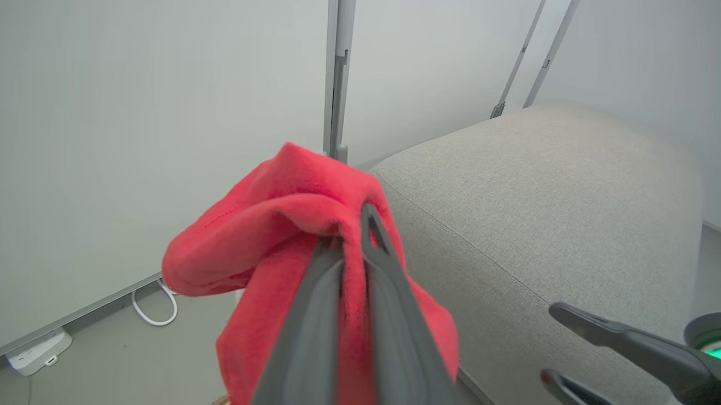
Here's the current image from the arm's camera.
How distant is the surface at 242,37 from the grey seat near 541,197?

about 60.2 centimeters

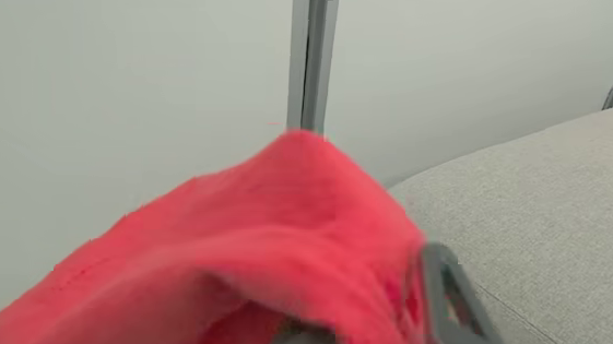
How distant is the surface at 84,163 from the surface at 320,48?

about 32.4 centimeters

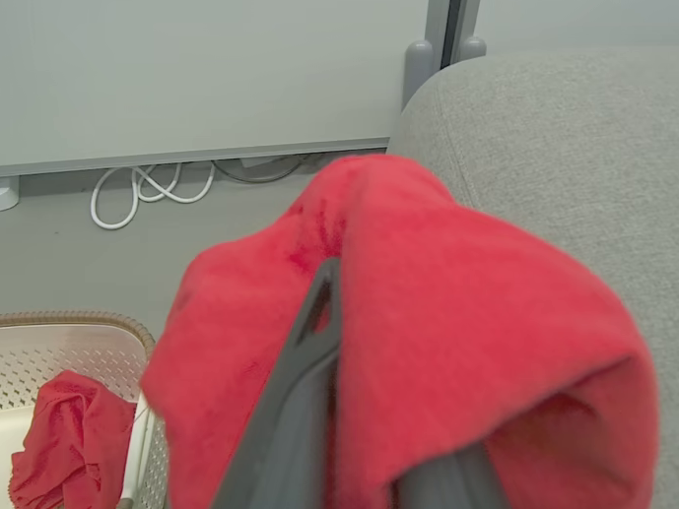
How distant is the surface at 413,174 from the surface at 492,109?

about 28.6 centimeters

